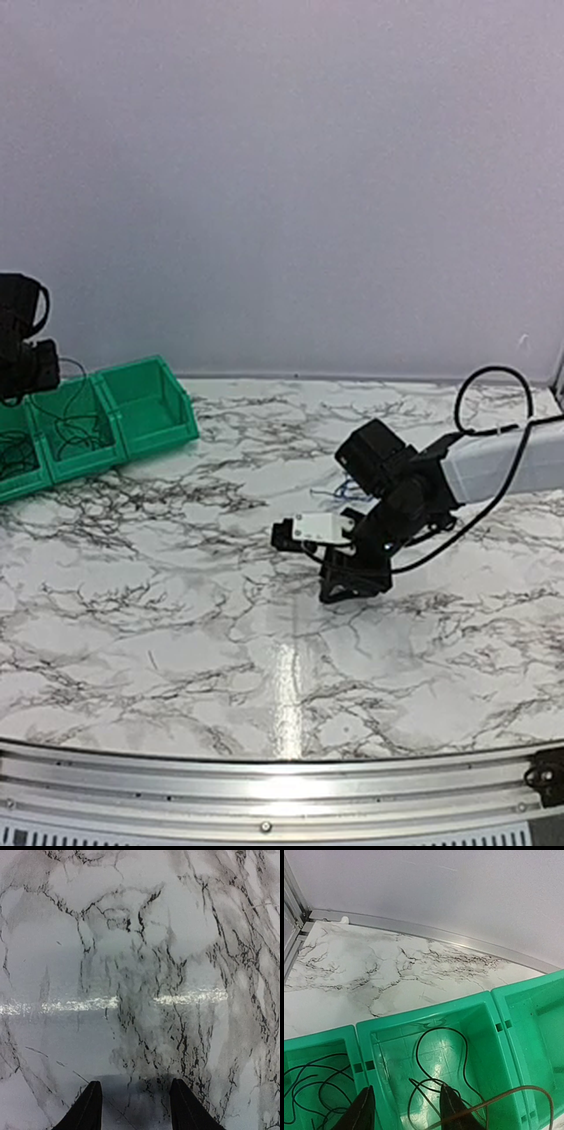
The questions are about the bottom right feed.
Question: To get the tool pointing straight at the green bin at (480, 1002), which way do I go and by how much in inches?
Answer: right 2.5, then up 0.5

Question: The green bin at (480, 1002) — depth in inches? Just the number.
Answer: 6.4

